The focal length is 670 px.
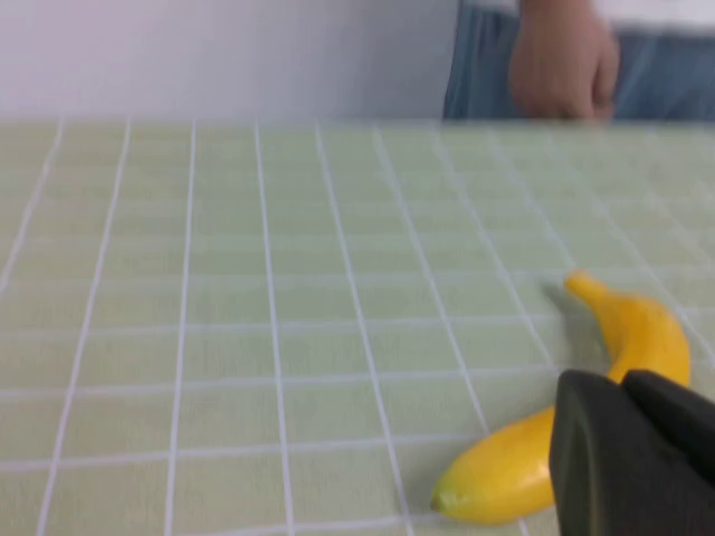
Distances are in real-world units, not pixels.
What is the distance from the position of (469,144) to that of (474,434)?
28.2 centimetres

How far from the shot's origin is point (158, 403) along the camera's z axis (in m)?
0.333

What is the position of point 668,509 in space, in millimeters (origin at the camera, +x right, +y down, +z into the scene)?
(31, 23, 67)

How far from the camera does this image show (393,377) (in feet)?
1.110

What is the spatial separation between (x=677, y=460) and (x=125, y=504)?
0.867 ft

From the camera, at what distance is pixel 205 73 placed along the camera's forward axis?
73.5 centimetres

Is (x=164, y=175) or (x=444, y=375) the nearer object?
(x=444, y=375)

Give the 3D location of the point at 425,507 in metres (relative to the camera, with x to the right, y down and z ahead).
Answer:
(0.030, 0.098, 0.288)

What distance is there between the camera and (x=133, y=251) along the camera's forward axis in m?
0.429

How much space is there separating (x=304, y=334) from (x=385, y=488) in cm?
10.1

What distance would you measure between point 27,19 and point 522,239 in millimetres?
559

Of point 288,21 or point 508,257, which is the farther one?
point 288,21

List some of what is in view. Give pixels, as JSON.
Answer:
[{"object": "banana", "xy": [526, 463]}]

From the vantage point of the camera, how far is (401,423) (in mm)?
318

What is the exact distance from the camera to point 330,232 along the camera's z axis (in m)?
0.439

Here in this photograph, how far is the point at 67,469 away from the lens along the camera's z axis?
0.308 metres

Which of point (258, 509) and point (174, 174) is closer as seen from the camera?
point (258, 509)

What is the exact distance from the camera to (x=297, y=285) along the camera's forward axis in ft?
1.305
